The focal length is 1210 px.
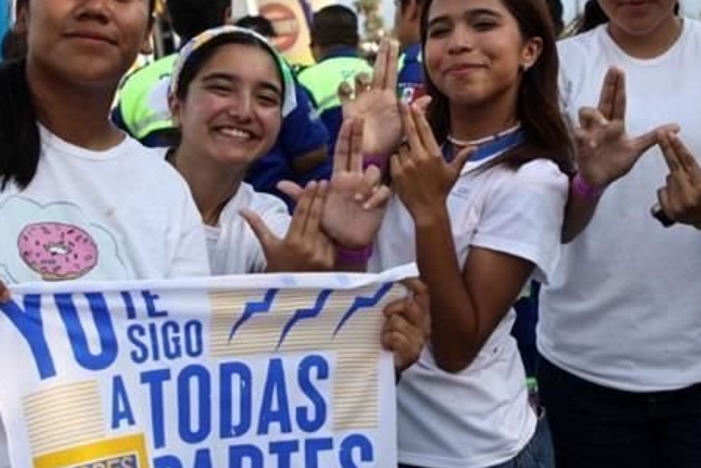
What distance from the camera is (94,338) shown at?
7.12ft

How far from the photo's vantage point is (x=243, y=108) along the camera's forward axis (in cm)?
274

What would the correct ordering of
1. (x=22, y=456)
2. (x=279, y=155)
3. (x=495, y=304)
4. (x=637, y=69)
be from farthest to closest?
1. (x=279, y=155)
2. (x=637, y=69)
3. (x=495, y=304)
4. (x=22, y=456)

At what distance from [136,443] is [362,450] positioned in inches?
18.0

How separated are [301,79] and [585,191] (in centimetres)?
370

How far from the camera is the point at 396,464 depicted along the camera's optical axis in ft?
7.97

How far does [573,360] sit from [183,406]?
3.27ft

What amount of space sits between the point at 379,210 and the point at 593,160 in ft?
1.57

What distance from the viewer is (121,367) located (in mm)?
2210

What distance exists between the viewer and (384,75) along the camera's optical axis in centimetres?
265

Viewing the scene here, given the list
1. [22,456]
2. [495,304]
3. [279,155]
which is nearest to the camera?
[22,456]

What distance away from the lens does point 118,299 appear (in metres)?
2.17

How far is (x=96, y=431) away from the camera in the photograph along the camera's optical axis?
2160mm

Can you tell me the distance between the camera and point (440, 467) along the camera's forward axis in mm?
2460

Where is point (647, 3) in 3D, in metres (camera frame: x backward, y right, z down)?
(-2.73, 0.68, -0.52)

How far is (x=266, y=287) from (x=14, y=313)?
0.48 meters

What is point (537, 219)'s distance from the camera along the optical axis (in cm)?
239

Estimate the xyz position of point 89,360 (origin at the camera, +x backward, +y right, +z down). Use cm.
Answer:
(-217, -46, 23)

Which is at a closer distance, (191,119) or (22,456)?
(22,456)

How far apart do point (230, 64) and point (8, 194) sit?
2.69ft

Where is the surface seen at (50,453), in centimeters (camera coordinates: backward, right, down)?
(-206, -50, 37)

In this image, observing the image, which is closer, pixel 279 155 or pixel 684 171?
pixel 684 171

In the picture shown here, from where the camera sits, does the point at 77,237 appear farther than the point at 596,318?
No
